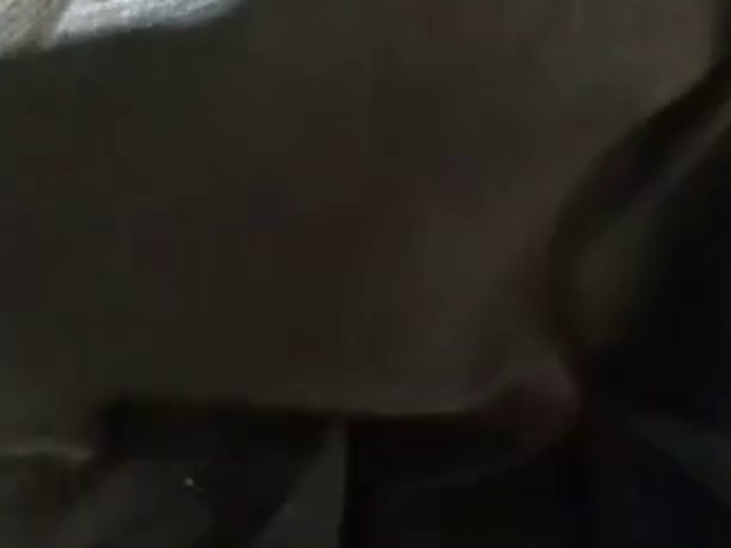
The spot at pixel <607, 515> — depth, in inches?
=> Roughly 3.5 in.
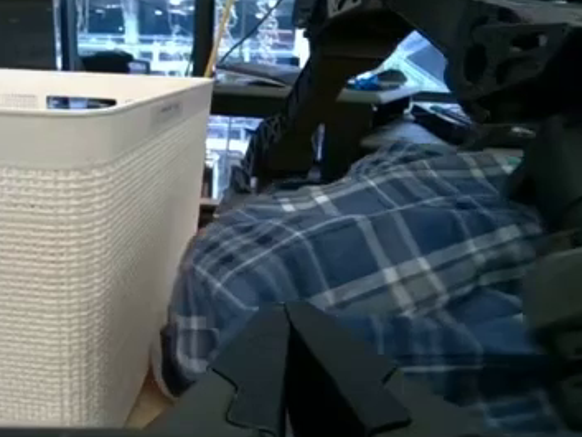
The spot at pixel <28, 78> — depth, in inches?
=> Roughly 22.0 in.
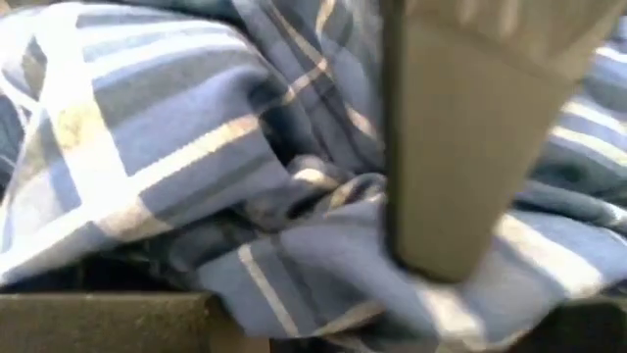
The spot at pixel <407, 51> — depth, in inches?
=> Roughly 2.4 in.
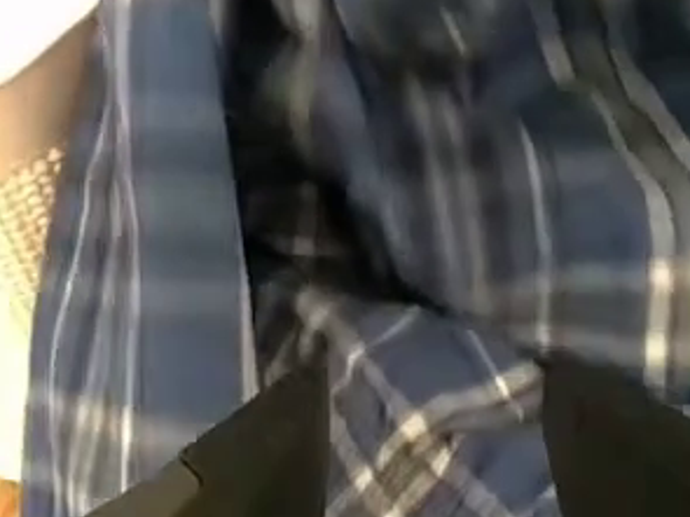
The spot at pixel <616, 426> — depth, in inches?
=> Roughly 3.2 in.
